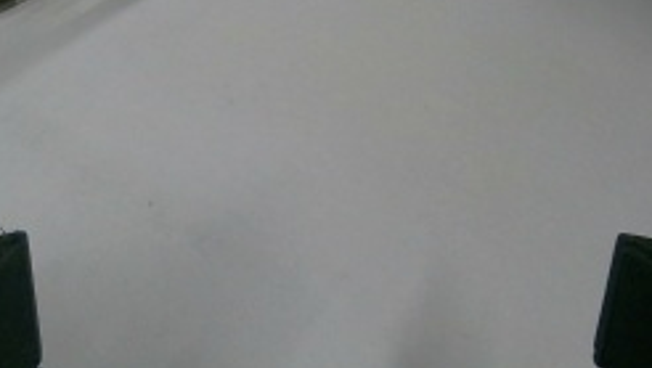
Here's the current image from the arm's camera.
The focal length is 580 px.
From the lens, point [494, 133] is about 21.2 centimeters away.
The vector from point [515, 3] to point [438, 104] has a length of 10.1 centimeters.
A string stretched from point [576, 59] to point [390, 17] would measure 8.2 centimeters.
